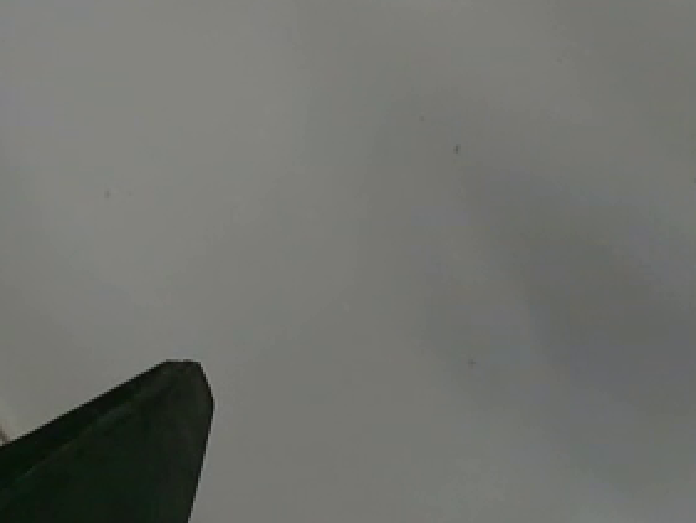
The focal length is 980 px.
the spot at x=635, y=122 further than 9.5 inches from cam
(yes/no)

yes

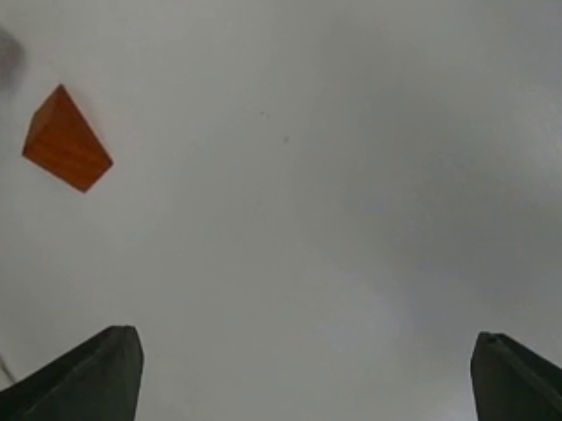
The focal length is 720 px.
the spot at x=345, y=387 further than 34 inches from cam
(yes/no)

no

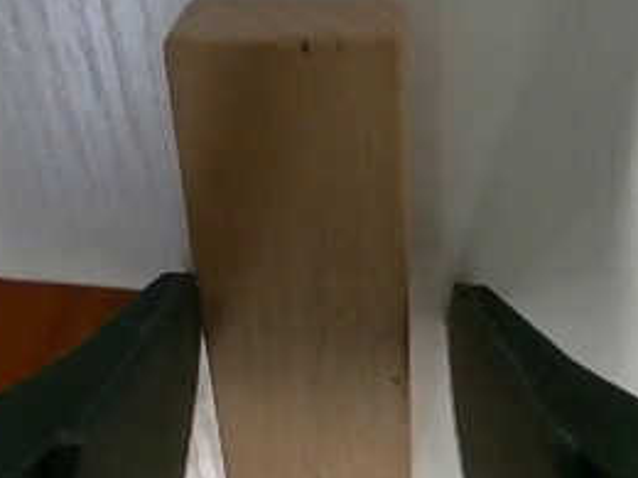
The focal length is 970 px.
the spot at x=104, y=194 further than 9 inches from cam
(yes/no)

no

